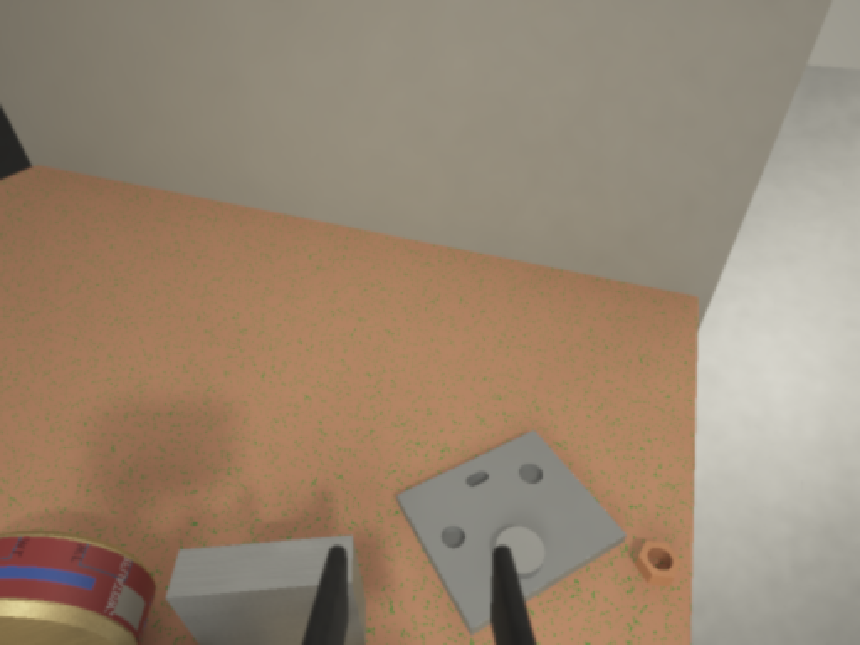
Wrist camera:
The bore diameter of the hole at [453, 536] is 1.3 centimetres.
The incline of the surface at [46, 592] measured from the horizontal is 31 deg.
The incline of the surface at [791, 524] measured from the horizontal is 0 deg.
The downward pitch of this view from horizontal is 40 deg.
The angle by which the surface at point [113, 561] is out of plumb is 32 deg.
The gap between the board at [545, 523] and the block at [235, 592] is 4.0 centimetres.
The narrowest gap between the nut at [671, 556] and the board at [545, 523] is 1.0 centimetres.
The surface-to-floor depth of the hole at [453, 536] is 0.7 centimetres.
